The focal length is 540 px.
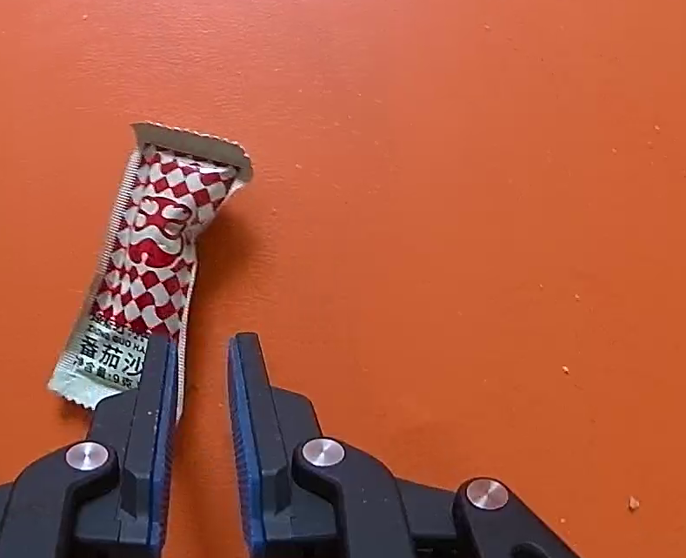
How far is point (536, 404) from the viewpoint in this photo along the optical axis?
13.7cm

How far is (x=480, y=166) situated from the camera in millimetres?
145

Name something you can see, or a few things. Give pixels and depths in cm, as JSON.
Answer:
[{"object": "red-and-white checked ketchup sachet", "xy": [153, 263], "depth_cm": 12.4}, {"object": "round orange table", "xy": [469, 74], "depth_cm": 14.9}]

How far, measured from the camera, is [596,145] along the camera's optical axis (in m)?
0.15

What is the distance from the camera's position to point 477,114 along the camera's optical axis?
5.80 inches

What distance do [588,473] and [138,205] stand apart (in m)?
0.14

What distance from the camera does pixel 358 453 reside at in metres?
0.08

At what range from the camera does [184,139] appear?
4.92 inches

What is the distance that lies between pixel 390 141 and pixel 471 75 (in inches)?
1.36

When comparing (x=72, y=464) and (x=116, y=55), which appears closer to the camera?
(x=72, y=464)

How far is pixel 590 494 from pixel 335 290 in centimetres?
9.7

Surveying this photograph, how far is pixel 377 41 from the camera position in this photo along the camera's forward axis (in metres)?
0.15

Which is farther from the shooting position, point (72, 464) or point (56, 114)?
point (56, 114)

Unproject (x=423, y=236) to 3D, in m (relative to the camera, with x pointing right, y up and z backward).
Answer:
(0.022, 0.011, -0.141)

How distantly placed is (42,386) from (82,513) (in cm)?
7.5

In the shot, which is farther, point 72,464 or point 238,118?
point 238,118

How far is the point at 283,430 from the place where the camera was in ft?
0.29

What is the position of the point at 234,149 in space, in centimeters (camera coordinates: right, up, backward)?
(-2.6, 3.2, -12.6)
